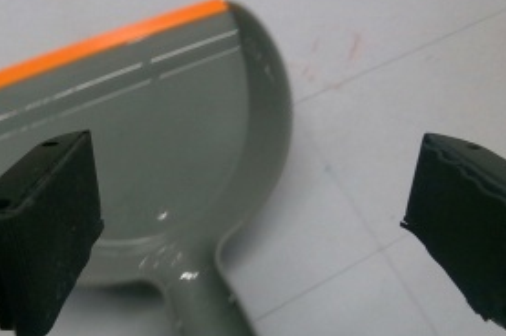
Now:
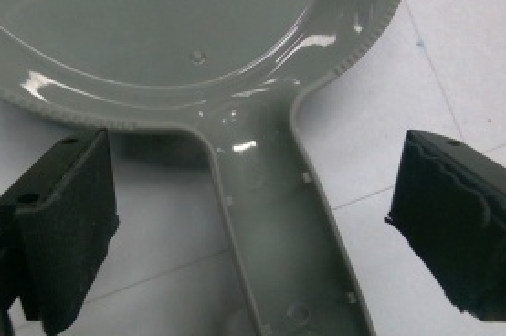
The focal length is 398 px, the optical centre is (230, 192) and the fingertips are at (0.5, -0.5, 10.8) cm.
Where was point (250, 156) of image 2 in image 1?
[196, 283]
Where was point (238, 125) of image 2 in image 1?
[183, 263]
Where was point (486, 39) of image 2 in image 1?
[379, 155]
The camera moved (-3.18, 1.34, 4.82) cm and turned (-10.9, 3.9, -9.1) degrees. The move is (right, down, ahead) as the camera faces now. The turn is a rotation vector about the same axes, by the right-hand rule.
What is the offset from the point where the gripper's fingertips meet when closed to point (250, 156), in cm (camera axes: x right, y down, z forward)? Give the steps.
Same point in image 1: (196, 283)
Lens distortion: small
Without the rotation = (196, 283) rotated by (10.9, -3.9, 9.1) degrees = (162, 198)
Disparity in x = 162 − 250 = -88 px
Pixels from centre = 162 − 230 = -68 px
Depth = (focal length × move right − pixels from centre × move ahead) / disparity = (398 × (-3.18) − (-68) × 4.82) / (-88) = (-1265.64 − (-327.76)) / (-88) = -937.88 / (-88) = 10.7 cm
Right of the camera = (x − centre x) × depth / focal length = (250 − 230) × 10.7 / 398 = 0.5 cm
Down from the camera = (y − centre y) × depth / focal length = (156 − 192) × 10.7 / 398 = -1.0 cm
From the fingertips = (right, down, depth) − fingertips = (0.5, -1.0, 10.7) − (0.5, -0.5, 10.8) = (0.0, -0.5, -0.1) cm
Is that point where the fingertips would close? yes
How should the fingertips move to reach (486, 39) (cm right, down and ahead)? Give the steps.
Same point in image 1: (379, 155)
Lens distortion: small
Without the rotation = (379, 155) rotated by (10.9, -3.9, 9.1) degrees = (363, 101)
Disparity in x = 363 − 486 = -123 px
Pixels from centre = 363 − 230 = 133 px
Depth = (focal length × move right − pixels from centre × move ahead) / disparity = (398 × (-3.18) − 133 × 4.82) / (-123) = (-1265.64 − 641.06) / (-123) = -1906.7 / (-123) = 15.5 cm
Right of the camera = (x − centre x) × depth / focal length = (486 − 230) × 15.5 / 398 = 10.0 cm
Down from the camera = (y − centre y) × depth / focal length = (39 − 192) × 15.5 / 398 = -6.0 cm
From the fingertips = (right, down, depth) − fingertips = (10.0, -6.0, 15.5) − (0.5, -0.5, 10.8) = (9.5, -5.5, 4.7) cm
Is that point where the fingertips would close? no
